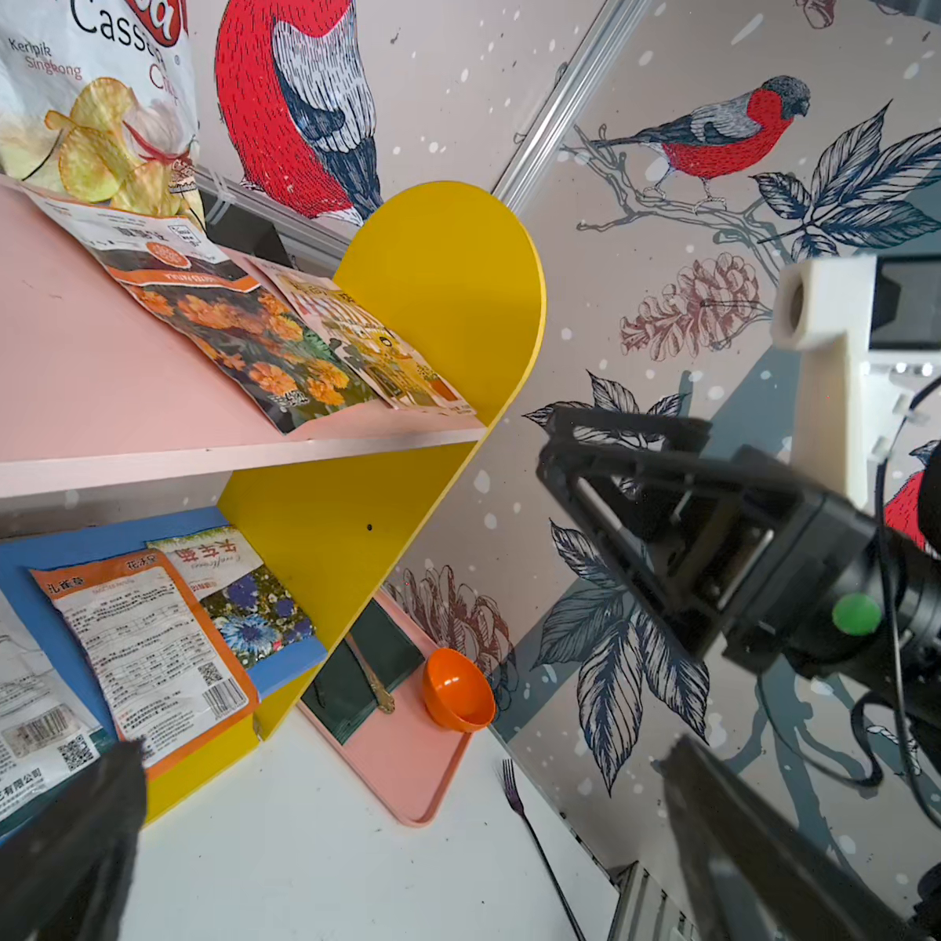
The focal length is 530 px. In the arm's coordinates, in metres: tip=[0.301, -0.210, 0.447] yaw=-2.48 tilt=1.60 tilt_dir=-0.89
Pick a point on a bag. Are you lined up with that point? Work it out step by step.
Bag: at (78, 73)
Spot straight below the gripper: (321, 863)
Error right in the image ≈ -0.238 m
Error up in the image ≈ 0.300 m
Image right, in the arm's axes = (cos(yaw), sin(yaw)) = (cos(-2.48), sin(-2.48)) = (-0.789, -0.614)
Image up, in the arm's axes = (-sin(yaw), cos(yaw)) = (0.614, -0.789)
Move = error right × image right + error up × image up = -0.238 × (-0.789, -0.614) + 0.300 × (0.614, -0.789) = (0.372, -0.091) m
New position = tip + move = (0.301, -0.210) + (0.372, -0.091) = (0.673, -0.301) m
Length of the move = √(0.372² + (-0.091)²) = 0.383 m
Lined up (within 0.02 m)? 0.383 ≥ 0.02, so no
